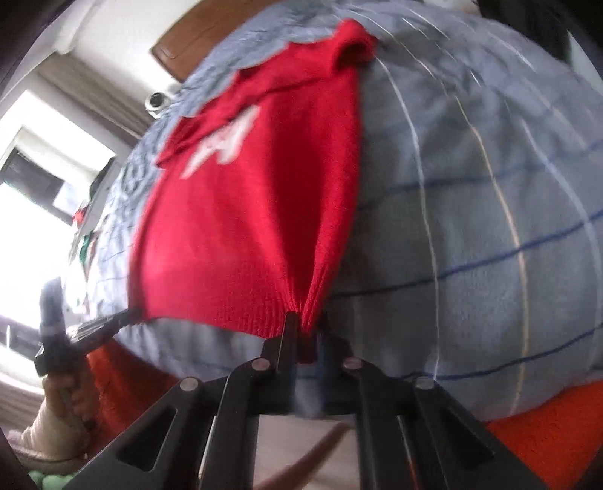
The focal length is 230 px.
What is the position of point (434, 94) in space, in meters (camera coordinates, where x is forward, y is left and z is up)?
(0.131, -0.105, 0.134)

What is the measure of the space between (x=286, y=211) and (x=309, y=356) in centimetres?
9.2

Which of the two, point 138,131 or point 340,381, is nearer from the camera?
point 340,381

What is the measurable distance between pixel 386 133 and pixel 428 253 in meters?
0.088

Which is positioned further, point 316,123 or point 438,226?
point 316,123

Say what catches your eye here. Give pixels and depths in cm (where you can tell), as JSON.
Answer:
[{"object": "sweater", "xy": [245, 211], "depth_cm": 17.5}, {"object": "wooden headboard", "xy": [177, 42]}, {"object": "window", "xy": [34, 211]}]

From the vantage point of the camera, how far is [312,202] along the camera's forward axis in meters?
0.149

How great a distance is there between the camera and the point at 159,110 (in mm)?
1575

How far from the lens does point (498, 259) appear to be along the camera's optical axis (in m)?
0.081

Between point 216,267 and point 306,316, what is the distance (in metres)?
0.094

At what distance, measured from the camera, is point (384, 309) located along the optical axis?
0.367ft

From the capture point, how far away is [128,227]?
0.357 metres

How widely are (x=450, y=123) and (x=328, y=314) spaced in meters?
0.148

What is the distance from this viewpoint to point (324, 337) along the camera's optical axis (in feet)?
0.314

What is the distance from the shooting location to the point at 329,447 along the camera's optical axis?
375 millimetres

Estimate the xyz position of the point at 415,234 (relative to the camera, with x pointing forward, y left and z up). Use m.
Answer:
(0.109, -0.057, 0.012)

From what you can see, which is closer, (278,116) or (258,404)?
(258,404)

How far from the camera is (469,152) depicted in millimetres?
102
